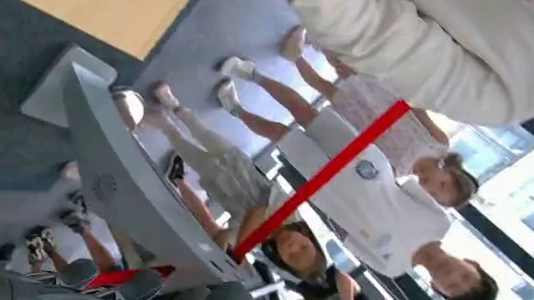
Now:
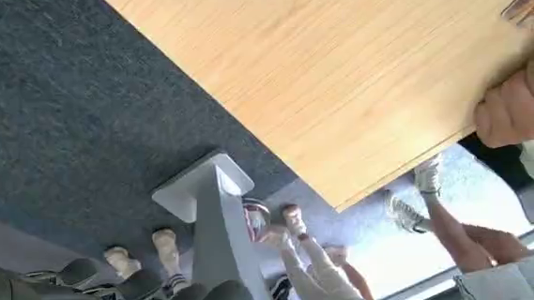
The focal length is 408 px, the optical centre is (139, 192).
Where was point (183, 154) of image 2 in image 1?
[37, 58]
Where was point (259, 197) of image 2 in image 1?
[127, 82]
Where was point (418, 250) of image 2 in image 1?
hidden
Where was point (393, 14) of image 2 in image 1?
out of view
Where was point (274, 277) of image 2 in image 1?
[165, 156]
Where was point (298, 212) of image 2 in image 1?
[167, 87]
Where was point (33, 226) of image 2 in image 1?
out of view
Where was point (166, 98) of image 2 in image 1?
out of view
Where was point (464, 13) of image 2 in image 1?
out of view
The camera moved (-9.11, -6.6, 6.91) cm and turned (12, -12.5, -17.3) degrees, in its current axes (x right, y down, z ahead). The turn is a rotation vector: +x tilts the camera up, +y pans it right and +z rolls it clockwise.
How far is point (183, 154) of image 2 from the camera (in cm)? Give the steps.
In image 1: (37, 58)
Lens distortion: small
With the camera's turn undone = (37, 58) rotated by (-12, 12.5, 17.3) degrees = (158, 139)
Disparity in x = 158 − 183 = -25 px
Pixels from centre = 158 − 139 = 19 px
Depth = (focal length × move right − pixels from centre × move ahead) / disparity = (408 × (-9.11) − 19 × 6.91) / (-25) = (-3716.88 − 131.29) / (-25) = -3848.17 / (-25) = 153.9 cm
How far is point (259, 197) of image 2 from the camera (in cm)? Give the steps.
In image 1: (127, 82)
Lens distortion: small
With the camera's turn undone = (127, 82) rotated by (-12, 12.5, 17.3) degrees = (235, 182)
Disparity in x = 235 − 259 = -24 px
Pixels from centre = 235 − 139 = 96 px
Depth = (focal length × move right − pixels from centre × move ahead) / disparity = (408 × (-9.11) − 96 × 6.91) / (-24) = (-3716.88 − 663.36) / (-24) = -4380.24 / (-24) = 182.5 cm
